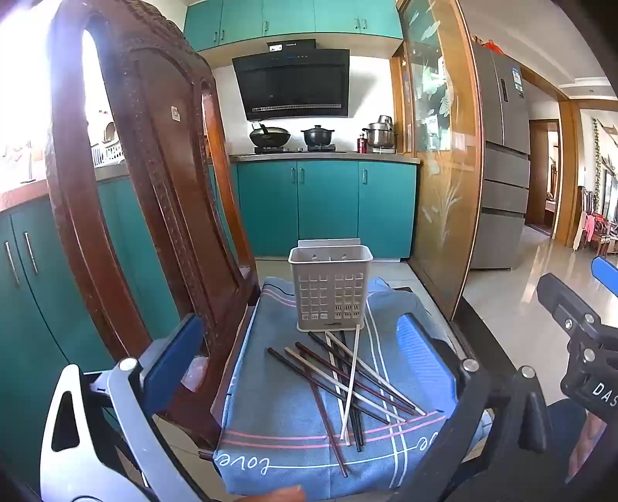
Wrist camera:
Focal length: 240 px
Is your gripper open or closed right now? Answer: It's open.
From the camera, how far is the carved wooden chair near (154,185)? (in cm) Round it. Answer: It's 22 centimetres away.
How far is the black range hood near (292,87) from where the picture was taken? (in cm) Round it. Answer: I'd say 163 centimetres.
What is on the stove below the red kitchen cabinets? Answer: The cabinets are teal, not red; pots and pans are on the stove.
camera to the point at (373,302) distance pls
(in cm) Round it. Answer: 51 centimetres, roughly.
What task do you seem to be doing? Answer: Probably putting the chopsticks into the basket.
